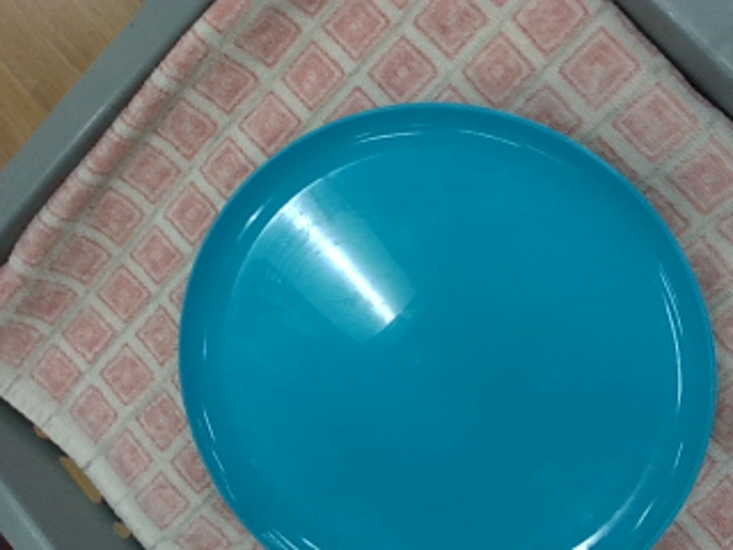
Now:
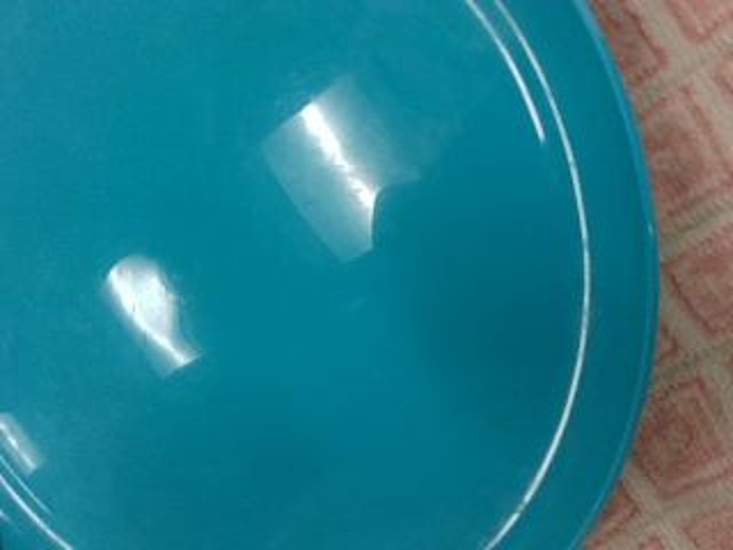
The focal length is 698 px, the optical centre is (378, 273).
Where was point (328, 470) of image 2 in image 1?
[532, 474]
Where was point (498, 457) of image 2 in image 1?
[636, 445]
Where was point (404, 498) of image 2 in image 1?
[583, 480]
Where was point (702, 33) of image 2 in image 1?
[705, 209]
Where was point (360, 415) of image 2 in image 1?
[548, 437]
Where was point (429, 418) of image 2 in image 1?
[591, 430]
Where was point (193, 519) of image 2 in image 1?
[444, 523]
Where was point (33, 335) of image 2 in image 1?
[319, 426]
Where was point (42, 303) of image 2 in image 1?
[325, 404]
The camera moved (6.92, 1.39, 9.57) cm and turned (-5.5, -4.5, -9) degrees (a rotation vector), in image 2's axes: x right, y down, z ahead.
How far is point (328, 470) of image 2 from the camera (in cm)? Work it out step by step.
In image 1: (532, 474)
Lens distortion: small
Corrected for the turn = (532, 474) rotated by (5.5, 4.5, 9) degrees = (558, 432)
Shift in x = 558 - 328 = 230 px
Pixels from centre = 558 - 378 = 180 px
Depth = (focal length × move right - pixels from centre × move ahead) / shift = (698 × 6.92 - 180 × 9.57) / 230 = (4830.16 - 1722.6) / 230 = 3107.56 / 230 = 13.5 cm
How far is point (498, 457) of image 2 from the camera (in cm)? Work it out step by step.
In image 1: (636, 445)
Lens distortion: small
Corrected for the turn = (636, 445) rotated by (5.5, 4.5, 9) degrees = (668, 422)
Shift in x = 668 - 498 = 170 px
Pixels from centre = 668 - 378 = 290 px
Depth = (focal length × move right - pixels from centre × move ahead) / shift = (698 × 6.92 - 290 × 9.57) / 170 = (4830.16 - 2775.3) / 170 = 2054.86 / 170 = 12.1 cm
